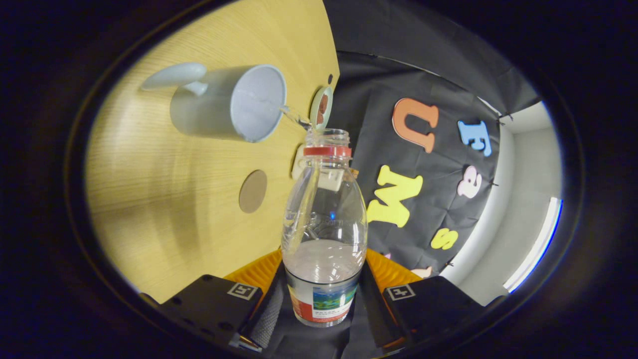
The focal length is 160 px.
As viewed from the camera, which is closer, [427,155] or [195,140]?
[195,140]

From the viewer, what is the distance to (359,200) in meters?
0.10

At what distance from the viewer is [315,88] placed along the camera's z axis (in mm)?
458

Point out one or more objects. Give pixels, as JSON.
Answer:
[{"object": "table", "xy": [164, 199]}]

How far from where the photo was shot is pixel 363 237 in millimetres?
102

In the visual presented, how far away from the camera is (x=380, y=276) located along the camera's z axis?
8.8cm

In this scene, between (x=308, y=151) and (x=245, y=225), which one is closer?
(x=308, y=151)

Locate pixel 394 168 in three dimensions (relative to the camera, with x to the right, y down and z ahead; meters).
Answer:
(0.368, -0.105, 0.795)

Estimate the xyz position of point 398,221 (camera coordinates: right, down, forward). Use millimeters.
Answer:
(441, 242, 871)

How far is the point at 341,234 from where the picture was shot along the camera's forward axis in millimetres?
94

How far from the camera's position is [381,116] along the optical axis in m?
0.73

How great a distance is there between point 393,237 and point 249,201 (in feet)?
2.86

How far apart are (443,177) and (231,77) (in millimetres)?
1069

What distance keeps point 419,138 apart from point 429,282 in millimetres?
903

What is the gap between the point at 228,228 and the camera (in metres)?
0.29

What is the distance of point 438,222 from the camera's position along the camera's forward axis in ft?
2.85

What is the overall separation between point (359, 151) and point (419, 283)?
771 mm

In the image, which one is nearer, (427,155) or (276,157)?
(276,157)
